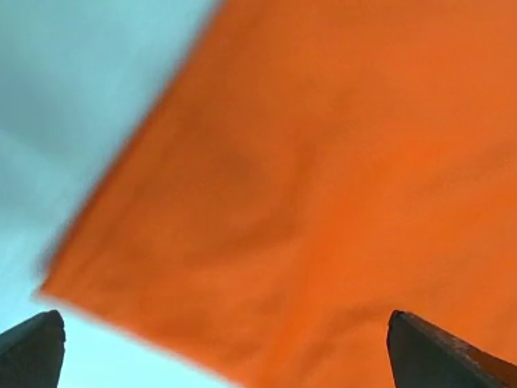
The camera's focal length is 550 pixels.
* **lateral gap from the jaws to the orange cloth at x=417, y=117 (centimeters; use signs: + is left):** -6.9
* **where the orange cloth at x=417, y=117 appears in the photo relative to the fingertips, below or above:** above
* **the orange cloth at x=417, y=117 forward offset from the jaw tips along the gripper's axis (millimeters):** 84
